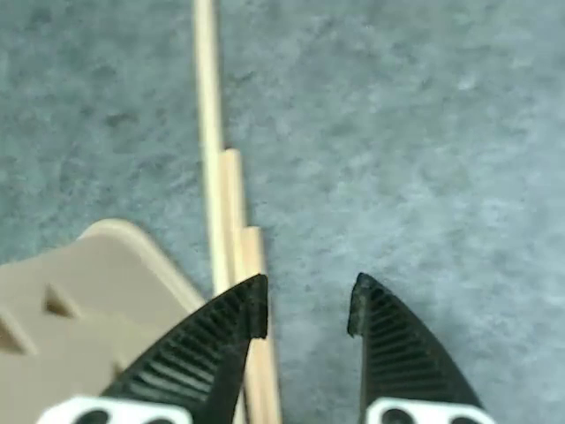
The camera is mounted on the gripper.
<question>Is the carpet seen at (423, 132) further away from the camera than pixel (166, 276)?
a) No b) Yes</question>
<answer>a</answer>
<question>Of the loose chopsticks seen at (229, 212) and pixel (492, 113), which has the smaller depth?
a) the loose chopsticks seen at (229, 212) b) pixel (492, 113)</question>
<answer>b</answer>
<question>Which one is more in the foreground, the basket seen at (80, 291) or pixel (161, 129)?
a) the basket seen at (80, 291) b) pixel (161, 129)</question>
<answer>a</answer>
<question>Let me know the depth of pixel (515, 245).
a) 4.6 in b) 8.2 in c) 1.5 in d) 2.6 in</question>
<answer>a</answer>
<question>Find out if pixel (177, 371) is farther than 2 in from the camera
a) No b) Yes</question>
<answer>b</answer>
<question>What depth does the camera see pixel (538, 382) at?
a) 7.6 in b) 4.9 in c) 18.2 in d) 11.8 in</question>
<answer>b</answer>
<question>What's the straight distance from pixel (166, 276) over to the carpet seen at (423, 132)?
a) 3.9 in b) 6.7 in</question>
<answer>a</answer>
